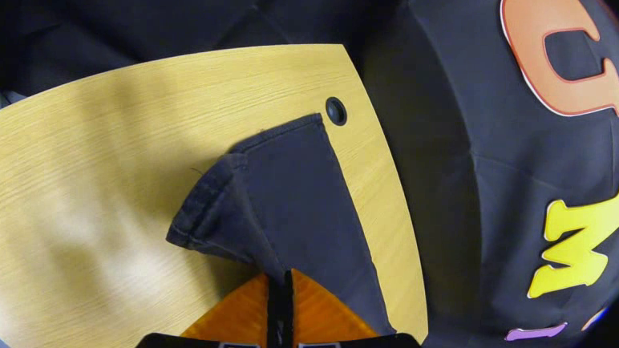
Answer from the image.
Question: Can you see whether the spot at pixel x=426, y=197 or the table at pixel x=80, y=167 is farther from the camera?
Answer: The spot at pixel x=426, y=197 is further away.

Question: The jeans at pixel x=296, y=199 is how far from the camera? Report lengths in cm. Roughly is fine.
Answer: It's roughly 32 cm from the lens.

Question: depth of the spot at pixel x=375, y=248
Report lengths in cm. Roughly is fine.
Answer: 45 cm or so.

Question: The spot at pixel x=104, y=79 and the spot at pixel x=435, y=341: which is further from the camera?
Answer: The spot at pixel x=435, y=341 is further.

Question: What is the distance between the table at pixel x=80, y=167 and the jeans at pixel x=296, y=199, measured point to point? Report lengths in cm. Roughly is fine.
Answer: It comes to 25 cm.

